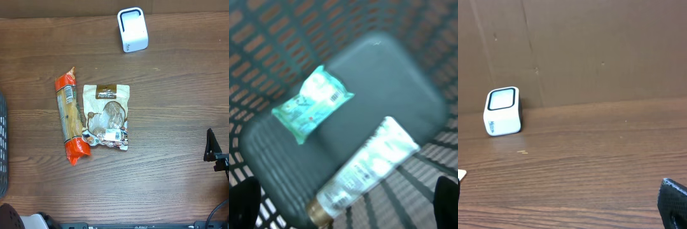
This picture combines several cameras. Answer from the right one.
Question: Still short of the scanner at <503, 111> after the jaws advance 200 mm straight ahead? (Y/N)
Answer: Y

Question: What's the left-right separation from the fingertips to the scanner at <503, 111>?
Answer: For the fingers to line up with the scanner at <503, 111>, the hand should shift 13.9 cm to the left.

